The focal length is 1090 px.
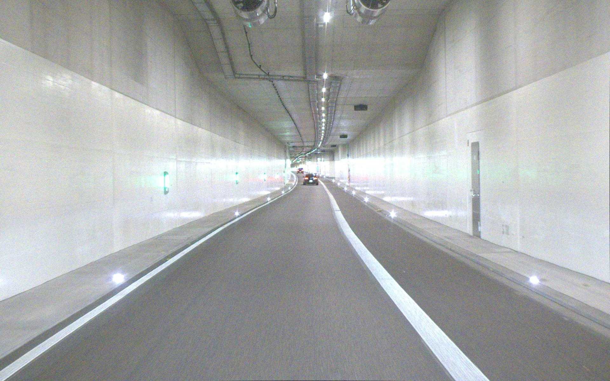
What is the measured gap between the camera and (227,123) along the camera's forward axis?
141ft

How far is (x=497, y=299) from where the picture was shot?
43.1 ft

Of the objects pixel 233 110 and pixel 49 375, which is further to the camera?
pixel 233 110

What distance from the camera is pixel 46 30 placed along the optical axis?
1457 centimetres

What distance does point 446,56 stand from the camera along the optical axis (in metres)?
31.9

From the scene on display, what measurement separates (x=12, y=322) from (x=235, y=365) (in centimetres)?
365

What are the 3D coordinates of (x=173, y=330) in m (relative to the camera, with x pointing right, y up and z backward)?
(-1.28, -1.41, -10.74)

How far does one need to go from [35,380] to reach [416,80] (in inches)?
1372

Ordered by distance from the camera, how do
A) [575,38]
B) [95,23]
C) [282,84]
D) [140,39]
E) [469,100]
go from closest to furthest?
[575,38] < [95,23] < [140,39] < [469,100] < [282,84]

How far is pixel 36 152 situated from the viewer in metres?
13.7

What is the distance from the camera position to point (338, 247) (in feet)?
72.7

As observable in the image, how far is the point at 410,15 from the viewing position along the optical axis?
31252mm

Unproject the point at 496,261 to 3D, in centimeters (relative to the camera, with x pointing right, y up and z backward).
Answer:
(321, -123, -1804)

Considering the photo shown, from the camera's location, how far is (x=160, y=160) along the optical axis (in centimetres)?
2526

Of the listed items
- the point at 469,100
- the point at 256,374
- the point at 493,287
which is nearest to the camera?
the point at 256,374

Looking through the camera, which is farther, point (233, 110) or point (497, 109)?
point (233, 110)

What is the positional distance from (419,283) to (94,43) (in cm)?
693

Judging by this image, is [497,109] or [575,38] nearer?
[575,38]

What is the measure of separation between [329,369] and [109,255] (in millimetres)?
10389

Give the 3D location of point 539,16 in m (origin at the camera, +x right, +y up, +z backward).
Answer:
(4.09, 2.93, -18.82)

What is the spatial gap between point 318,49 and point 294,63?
7.38ft

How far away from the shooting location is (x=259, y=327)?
10897 millimetres

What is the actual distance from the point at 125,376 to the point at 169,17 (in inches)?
790
